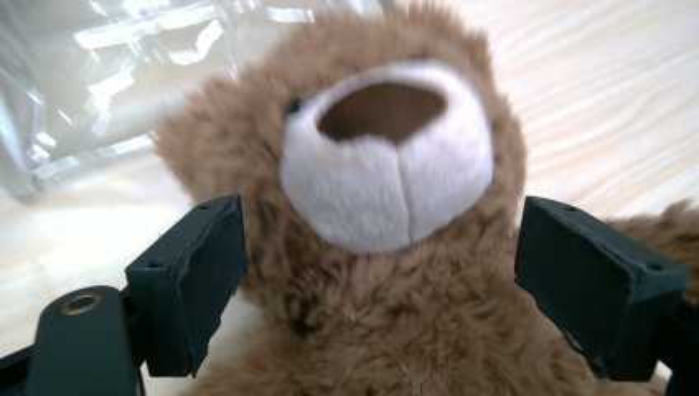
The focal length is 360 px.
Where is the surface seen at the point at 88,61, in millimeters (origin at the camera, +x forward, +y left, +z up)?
(231, 170, 89)

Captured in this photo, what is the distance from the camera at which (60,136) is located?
0.688 feet

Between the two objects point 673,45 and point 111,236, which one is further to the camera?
point 673,45

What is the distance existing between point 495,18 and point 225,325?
0.982 feet

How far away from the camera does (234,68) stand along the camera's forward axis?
0.24 m

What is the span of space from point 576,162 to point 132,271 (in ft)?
0.88

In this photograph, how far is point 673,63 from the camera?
0.29 meters

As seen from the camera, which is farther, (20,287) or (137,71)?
(137,71)

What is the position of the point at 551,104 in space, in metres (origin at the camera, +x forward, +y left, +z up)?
(0.261, -0.149, 0.069)

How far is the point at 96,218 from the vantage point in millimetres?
194

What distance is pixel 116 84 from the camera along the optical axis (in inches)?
8.94

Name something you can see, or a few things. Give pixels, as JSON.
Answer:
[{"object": "clear plastic bag", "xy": [83, 75]}, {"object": "bear", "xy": [388, 180]}]

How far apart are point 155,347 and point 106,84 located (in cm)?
22.2

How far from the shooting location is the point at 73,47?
0.23 meters

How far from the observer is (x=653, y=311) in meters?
0.06

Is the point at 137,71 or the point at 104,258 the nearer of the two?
the point at 104,258

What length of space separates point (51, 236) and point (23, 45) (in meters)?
0.14

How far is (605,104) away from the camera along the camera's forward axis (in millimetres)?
267
